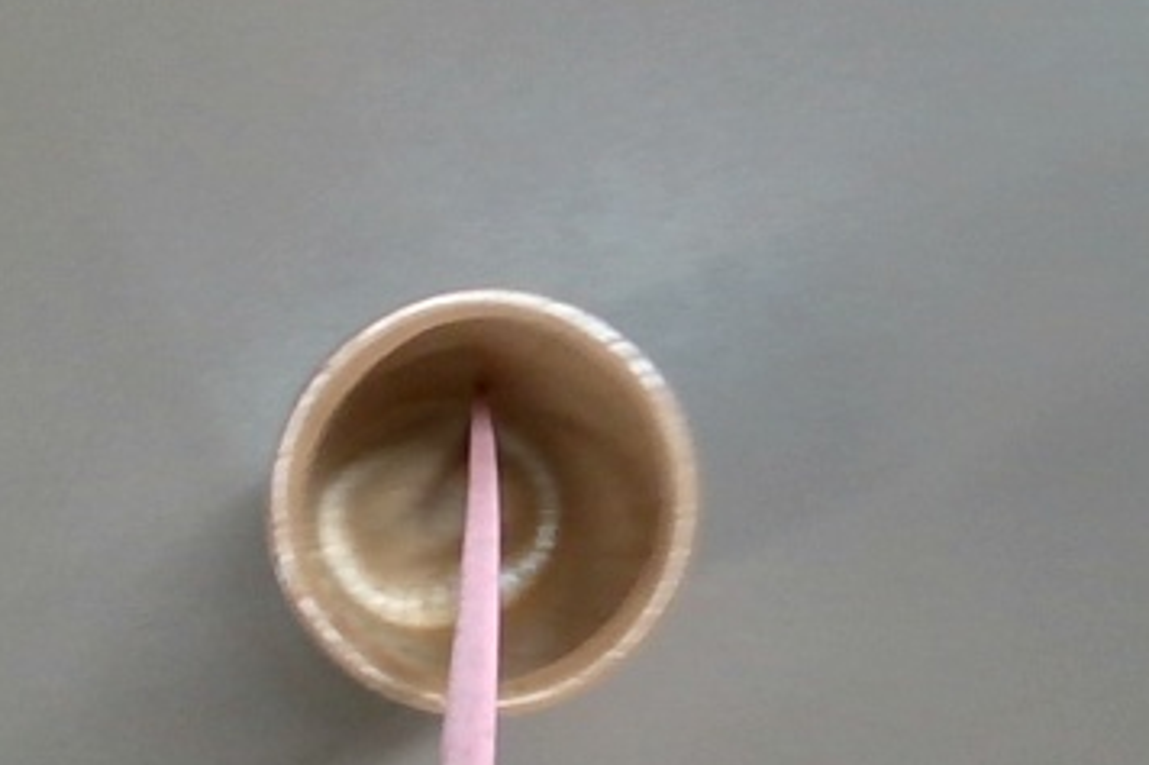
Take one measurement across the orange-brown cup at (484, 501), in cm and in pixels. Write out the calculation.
Real span ~ 8.6 cm
Edge pixels: (269, 501), (698, 501)
Apparent span = 698 - 269 = 429 px
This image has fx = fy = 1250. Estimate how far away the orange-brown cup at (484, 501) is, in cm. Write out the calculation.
Distance = focal length * real span / apparent span = 1250 * 8.6 / 429 = 25.1 cm
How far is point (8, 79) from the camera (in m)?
0.34
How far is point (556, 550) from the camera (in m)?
0.33
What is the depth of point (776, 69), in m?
0.37
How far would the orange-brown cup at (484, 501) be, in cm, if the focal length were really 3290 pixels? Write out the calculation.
Distance = focal length * real span / apparent span = 3290 * 8.6 / 429 = 66.0 cm
